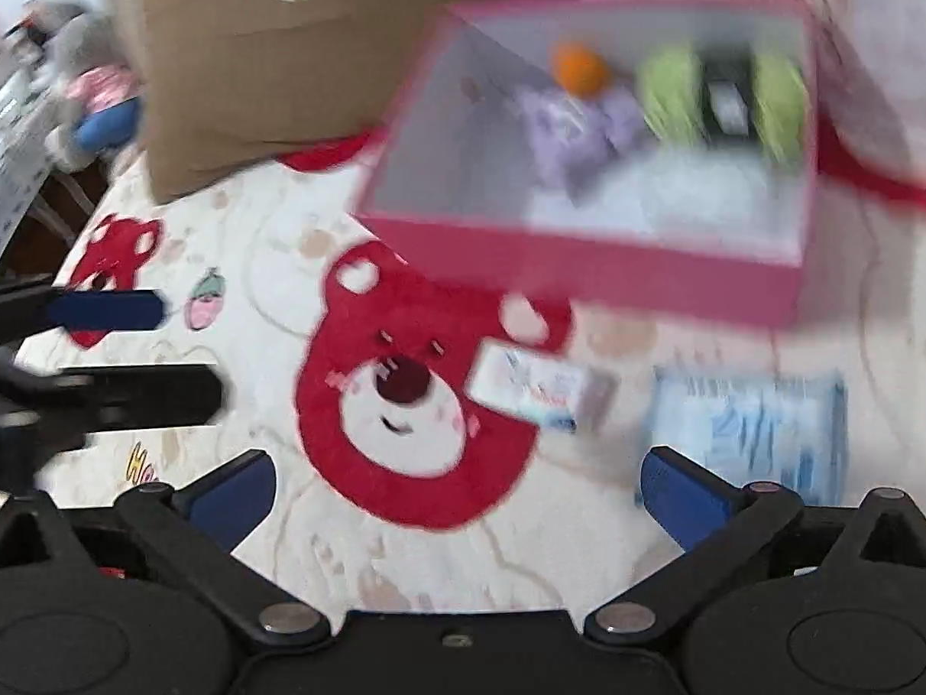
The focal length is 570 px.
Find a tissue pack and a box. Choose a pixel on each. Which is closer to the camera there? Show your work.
Tissue pack: at (541, 388), depth ~ 36.5 cm
Box: at (582, 262), depth ~ 32.1 cm
Compare the depths: 32.1 < 36.5
Answer: box
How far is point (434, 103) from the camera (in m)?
0.432
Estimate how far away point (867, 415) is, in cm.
27.0
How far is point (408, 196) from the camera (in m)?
0.427
